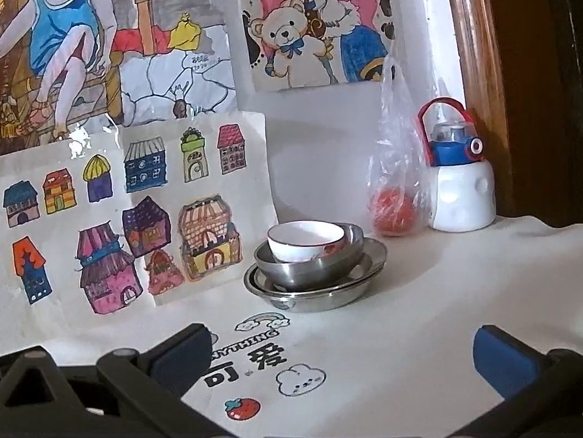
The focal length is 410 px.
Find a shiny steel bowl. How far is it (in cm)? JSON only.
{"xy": [327, 270], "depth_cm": 43.1}
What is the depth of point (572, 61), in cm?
66.0
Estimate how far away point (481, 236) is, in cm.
55.2
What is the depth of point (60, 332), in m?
0.416
